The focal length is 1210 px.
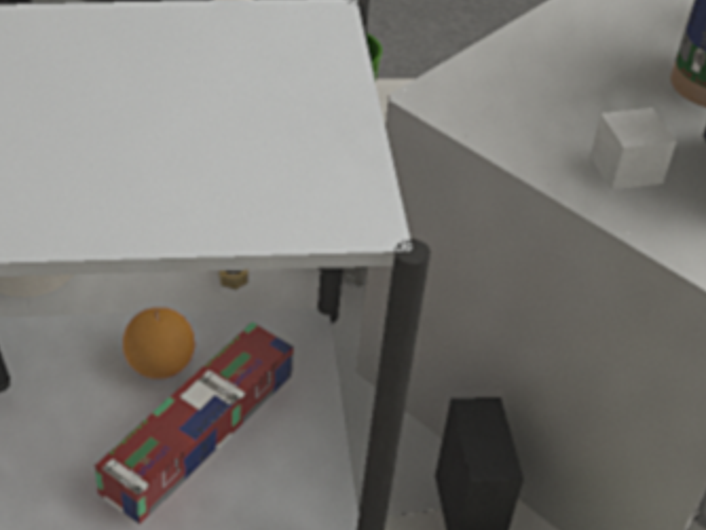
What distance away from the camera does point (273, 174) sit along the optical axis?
2.339 feet

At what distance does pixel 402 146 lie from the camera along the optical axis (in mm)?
854

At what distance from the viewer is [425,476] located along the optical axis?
0.971 metres

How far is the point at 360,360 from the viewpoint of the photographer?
1028mm

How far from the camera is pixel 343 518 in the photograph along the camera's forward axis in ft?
3.030

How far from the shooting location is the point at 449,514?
92.3 centimetres

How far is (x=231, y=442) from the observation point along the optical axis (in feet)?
3.165
